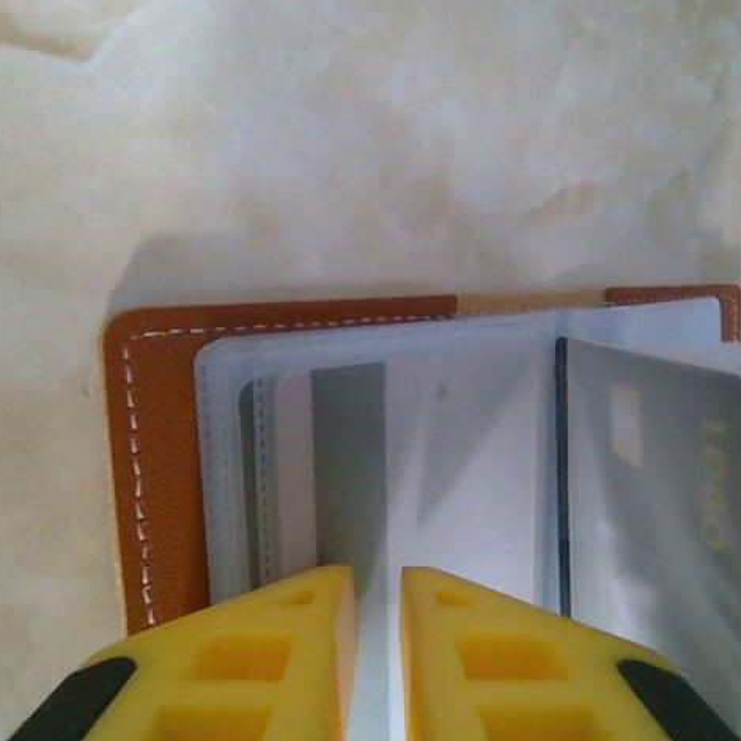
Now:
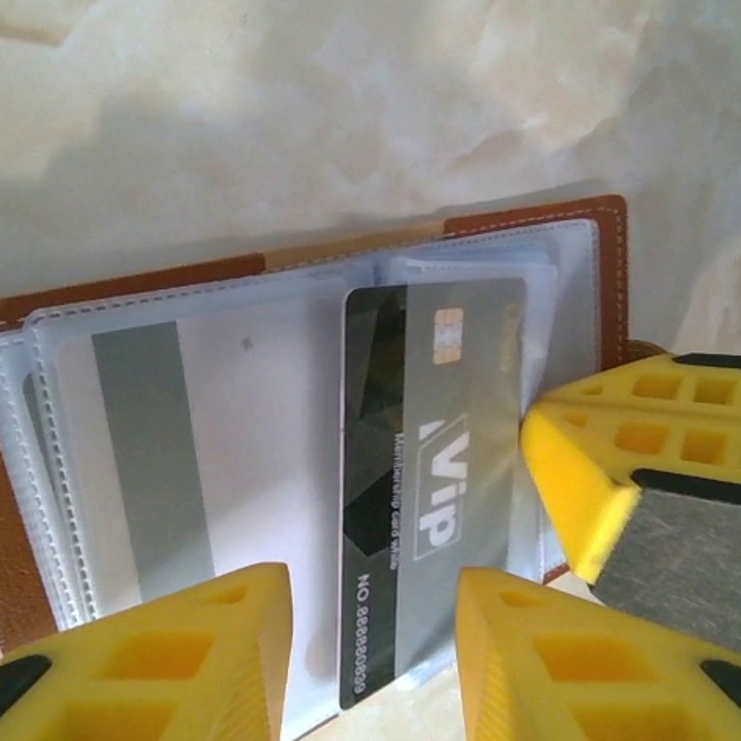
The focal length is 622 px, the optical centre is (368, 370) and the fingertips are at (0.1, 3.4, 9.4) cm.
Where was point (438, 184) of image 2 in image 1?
[509, 238]
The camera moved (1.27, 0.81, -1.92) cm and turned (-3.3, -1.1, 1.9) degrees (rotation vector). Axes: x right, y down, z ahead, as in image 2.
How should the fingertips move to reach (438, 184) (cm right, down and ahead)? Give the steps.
In image 1: (509, 238)
Lens distortion: small
Corrected for the turn = (509, 238) rotated by (3.3, 1.1, -1.9) degrees = (519, 194)
Disparity in x = 519 - 438 = 81 px
Pixels from centre = 519 - 368 = 151 px
Depth = (focal length * move right - pixels from centre * move ahead) / disparity = (622 * 1.27 - 151 * (-1.92)) / 81 = (789.94 - (-289.92)) / 81 = 1079.86 / 81 = 13.3 cm
Right of the camera = (x - centre x) * depth / focal length = (438 - 368) * 13.3 / 622 = 1.5 cm
Down from the camera = (y - centre y) * depth / focal length = (184 - 370) * 13.3 / 622 = -4.0 cm
Offset = (right, down, depth) - fingertips = (1.5, -4.0, 13.3) - (0.1, 3.4, 9.4) = (1.4, -7.4, 3.9) cm
If I closed now, would that point be between the fingertips? no
